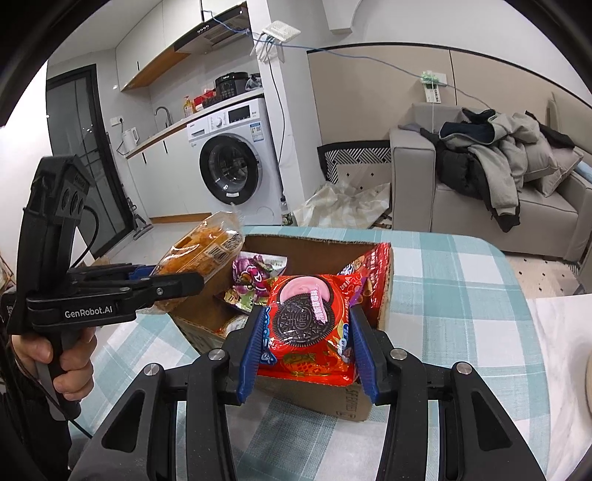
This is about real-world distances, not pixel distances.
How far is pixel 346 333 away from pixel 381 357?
0.027m

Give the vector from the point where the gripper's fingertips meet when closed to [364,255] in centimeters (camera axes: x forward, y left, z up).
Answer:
(9.8, -5.7, 3.6)

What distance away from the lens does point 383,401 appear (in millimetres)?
63

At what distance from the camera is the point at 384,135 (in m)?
1.413

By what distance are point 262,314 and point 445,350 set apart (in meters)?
0.225

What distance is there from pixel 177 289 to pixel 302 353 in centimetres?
10.6

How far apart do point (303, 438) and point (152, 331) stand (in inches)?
11.90

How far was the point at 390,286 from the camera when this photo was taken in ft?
0.620

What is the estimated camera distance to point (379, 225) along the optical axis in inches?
52.27

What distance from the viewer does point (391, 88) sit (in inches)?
46.28

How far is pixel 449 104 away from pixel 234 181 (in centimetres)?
159.0

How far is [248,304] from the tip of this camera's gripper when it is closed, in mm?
128

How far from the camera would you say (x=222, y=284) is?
0.861 ft

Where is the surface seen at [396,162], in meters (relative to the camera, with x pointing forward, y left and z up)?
(0.828, -0.364, 0.381)

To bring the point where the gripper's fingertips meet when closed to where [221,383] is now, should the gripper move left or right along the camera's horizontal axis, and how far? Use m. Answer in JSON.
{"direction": "left", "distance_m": 0.031}

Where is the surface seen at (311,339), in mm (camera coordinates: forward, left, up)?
(94, -2, -36)

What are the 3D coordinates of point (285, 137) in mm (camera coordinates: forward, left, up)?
(1140, 121, 662)

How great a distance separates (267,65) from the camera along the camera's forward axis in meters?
0.884

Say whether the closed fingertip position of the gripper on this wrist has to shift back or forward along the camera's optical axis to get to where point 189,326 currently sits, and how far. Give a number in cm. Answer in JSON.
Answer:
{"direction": "forward", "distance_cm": 4.3}

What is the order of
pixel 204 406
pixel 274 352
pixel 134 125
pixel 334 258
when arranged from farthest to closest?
pixel 134 125
pixel 334 258
pixel 274 352
pixel 204 406

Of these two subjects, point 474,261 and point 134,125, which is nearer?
point 474,261

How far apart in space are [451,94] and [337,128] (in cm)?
91.4

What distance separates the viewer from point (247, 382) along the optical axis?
0.071 m

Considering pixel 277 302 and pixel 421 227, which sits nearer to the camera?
pixel 277 302

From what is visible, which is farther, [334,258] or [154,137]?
[154,137]

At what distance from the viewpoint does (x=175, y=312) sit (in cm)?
19.4

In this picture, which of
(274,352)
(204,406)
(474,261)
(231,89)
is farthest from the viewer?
(231,89)
